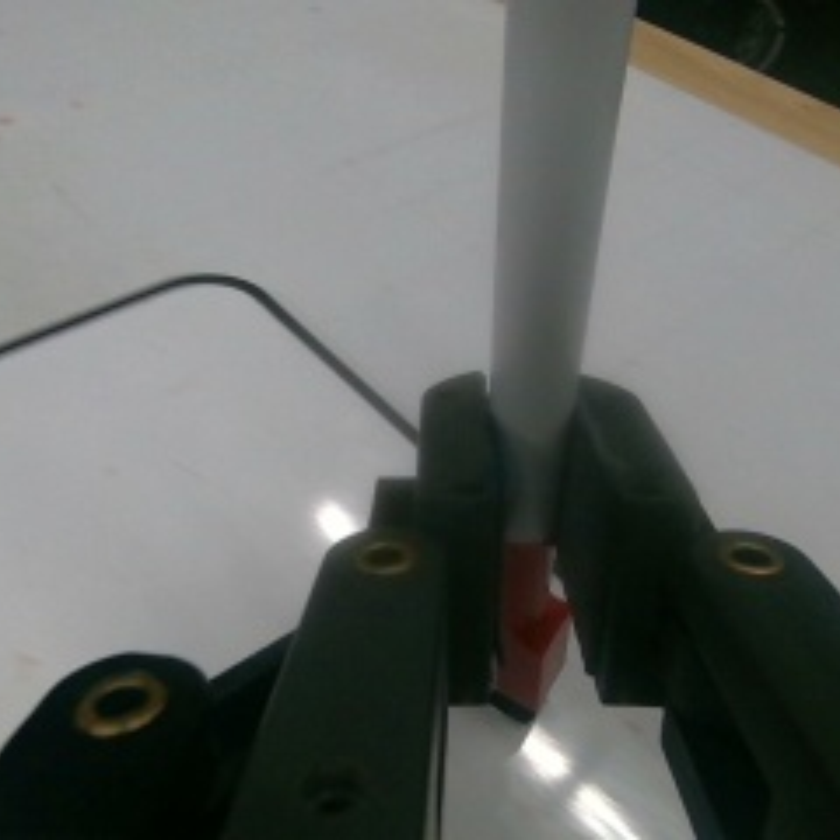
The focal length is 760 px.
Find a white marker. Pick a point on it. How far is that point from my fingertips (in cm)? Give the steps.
Where the fingertips would meet: pixel (521, 463), depth ~ 11.2 cm
White marker: pixel (568, 43), depth ~ 6.4 cm
Forward = object depth - fingertip depth = 6.4 - 11.2 = -4.8 cm
Right of the fingertips ~ 0.0 cm
Down from the fingertips ~ -3.8 cm
Distance = sqrt(forward**2 + right**2 + down**2) = sqrt((-4.8)**2 + 0.0**2 + (-3.8)**2) = 6.1 cm
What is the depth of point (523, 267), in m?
0.079
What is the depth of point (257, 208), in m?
0.232
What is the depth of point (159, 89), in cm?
27.5
